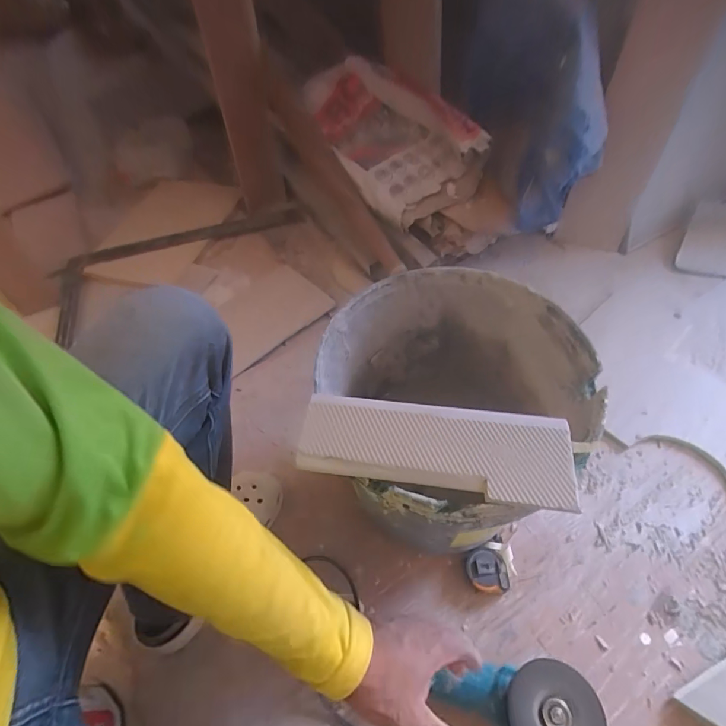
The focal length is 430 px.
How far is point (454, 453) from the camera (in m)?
0.40
